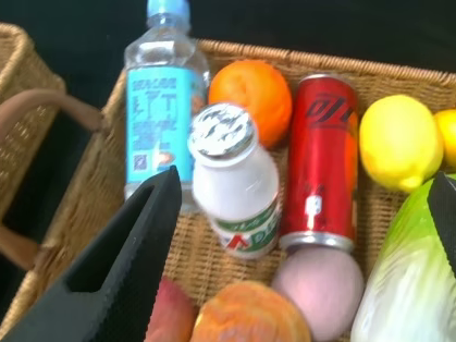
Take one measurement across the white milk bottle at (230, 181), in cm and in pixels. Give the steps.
True size ≈ 4.8 cm
Edge pixels: (193, 185), (277, 177)
Size in the image = √((277 − 193)² + (185 − 177)²) = 84 px
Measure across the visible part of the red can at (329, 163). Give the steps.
True size ≈ 5.3 cm
Edge pixels: (289, 162), (357, 164)
Size in the image = √((357 − 289)² + (164 − 162)²) = 68 px
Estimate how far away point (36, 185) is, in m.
0.323
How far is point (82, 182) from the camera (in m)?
0.247
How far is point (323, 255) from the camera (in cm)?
23.6
